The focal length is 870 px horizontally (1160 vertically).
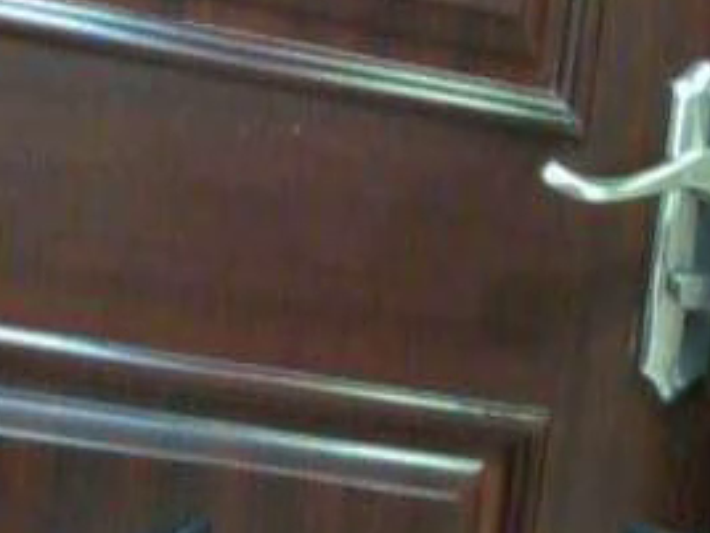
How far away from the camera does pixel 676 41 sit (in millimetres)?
467

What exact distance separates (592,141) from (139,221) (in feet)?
0.810

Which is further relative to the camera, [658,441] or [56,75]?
[658,441]

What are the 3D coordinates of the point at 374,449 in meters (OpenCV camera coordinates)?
(0.011, 0.076, 0.483)

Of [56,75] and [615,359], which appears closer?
[56,75]

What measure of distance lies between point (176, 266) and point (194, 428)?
67mm

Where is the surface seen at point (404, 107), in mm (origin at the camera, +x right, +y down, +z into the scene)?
(26, -64, 463)

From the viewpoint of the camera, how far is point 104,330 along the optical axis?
0.469m

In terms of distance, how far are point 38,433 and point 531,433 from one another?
271 mm

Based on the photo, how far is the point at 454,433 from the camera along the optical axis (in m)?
0.485

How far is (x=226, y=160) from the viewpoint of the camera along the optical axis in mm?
462

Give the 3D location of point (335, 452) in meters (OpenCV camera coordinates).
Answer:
(-0.011, 0.077, 0.482)

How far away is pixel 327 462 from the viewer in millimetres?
482

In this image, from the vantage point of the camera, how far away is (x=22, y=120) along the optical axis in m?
0.454

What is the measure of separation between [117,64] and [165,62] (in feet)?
0.081

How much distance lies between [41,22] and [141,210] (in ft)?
0.289

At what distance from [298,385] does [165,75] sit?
143 millimetres

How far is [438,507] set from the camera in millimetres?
489

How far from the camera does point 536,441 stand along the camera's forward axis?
1.601ft

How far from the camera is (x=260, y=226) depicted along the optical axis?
467mm
